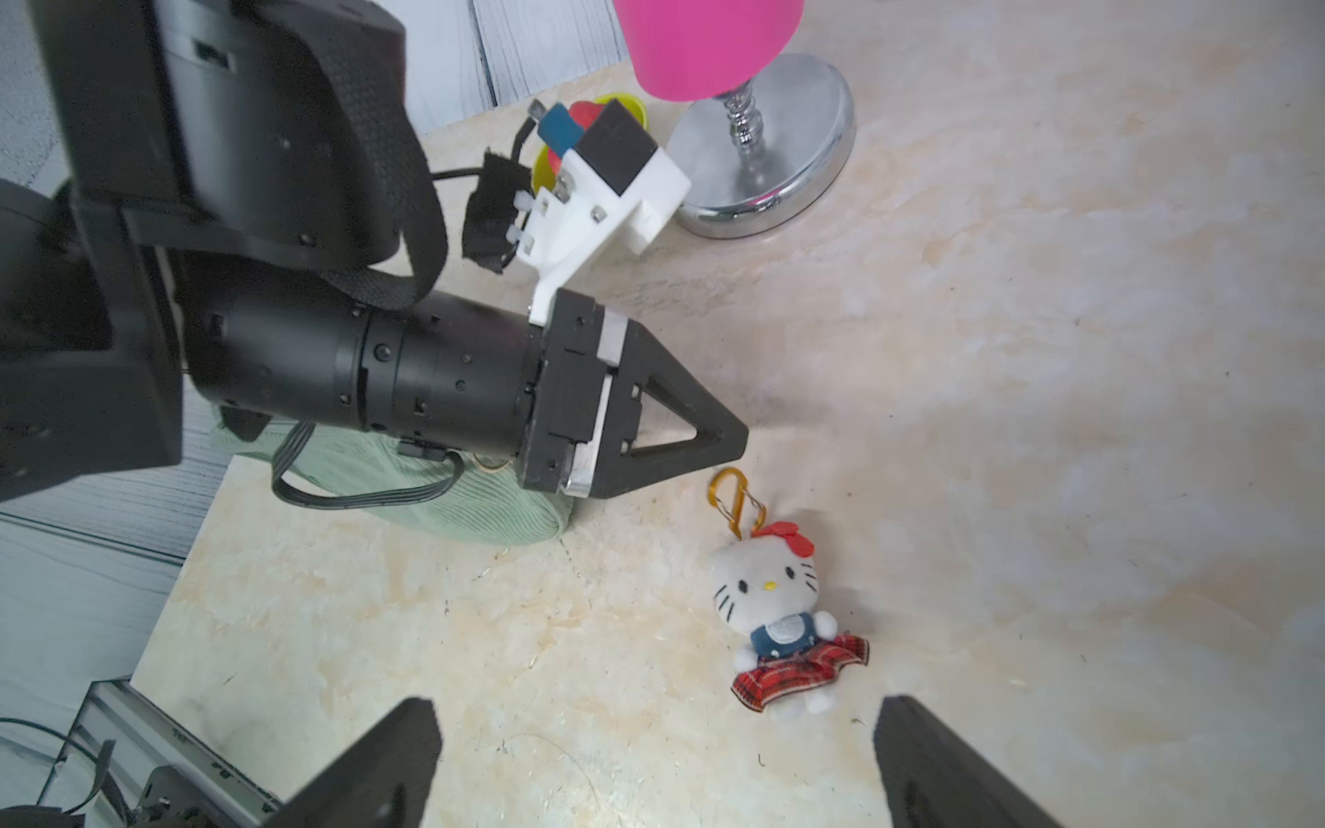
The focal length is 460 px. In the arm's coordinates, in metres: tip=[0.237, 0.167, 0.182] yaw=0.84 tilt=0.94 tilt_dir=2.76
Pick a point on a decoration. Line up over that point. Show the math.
Decoration: pixel (778, 609)
Where the gripper would land: (785, 674)
Offset right in the picture ~ 0.000 m
Offset up in the picture ~ 0.025 m
Picture right, in the arm's axes = (cos(yaw), sin(yaw)) = (cos(0.84), sin(0.84)) = (0.667, 0.745)
Picture up, in the arm's axes = (-sin(yaw), cos(yaw)) = (-0.745, 0.667)
Move = offset right * picture right + offset up * picture up = 0.000 * (0.667, 0.745) + 0.025 * (-0.745, 0.667) = (-0.019, 0.017) m
Goal = tip + move = (0.237, 0.167) + (-0.019, 0.017) = (0.218, 0.184) m
Length of the move = sqrt((-0.019)**2 + 0.017**2) = 0.025 m
Lined up already (within 0.02 m)? 0.025 >= 0.02, so no
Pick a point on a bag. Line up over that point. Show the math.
Bag: pixel (484, 515)
Where the gripper would land: (785, 674)
Offset right in the picture ~ -0.175 m
Offset up in the picture ~ 0.080 m
Picture right, in the arm's axes = (cos(yaw), sin(yaw)) = (cos(0.84), sin(0.84)) = (0.667, 0.745)
Picture up, in the arm's axes = (-sin(yaw), cos(yaw)) = (-0.745, 0.667)
Move = offset right * picture right + offset up * picture up = -0.175 * (0.667, 0.745) + 0.080 * (-0.745, 0.667) = (-0.176, -0.077) m
Goal = tip + move = (0.237, 0.167) + (-0.176, -0.077) = (0.061, 0.090) m
Length of the move = sqrt((-0.176)**2 + (-0.077)**2) = 0.192 m
Lined up already (within 0.02 m)? 0.192 >= 0.02, so no
